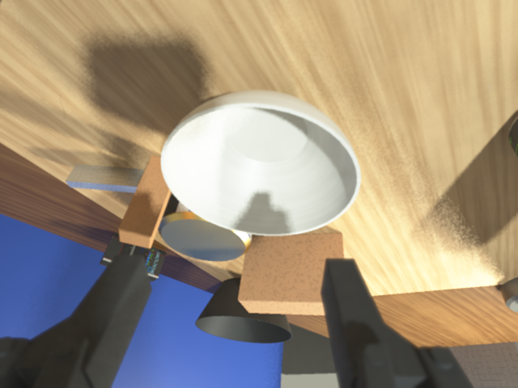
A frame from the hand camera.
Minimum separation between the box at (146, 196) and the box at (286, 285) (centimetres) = 11 centimeters
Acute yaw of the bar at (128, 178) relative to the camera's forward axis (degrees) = 84°
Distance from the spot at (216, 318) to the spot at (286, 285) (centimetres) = 23 centimeters
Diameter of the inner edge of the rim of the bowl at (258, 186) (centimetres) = 11 centimeters
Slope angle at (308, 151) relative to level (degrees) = 45°
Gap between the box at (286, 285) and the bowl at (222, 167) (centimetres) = 8 centimeters
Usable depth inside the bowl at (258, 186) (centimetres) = 5 centimeters
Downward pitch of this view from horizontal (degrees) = 37°
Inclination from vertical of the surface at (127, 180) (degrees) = 0°
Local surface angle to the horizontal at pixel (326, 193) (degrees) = 64°
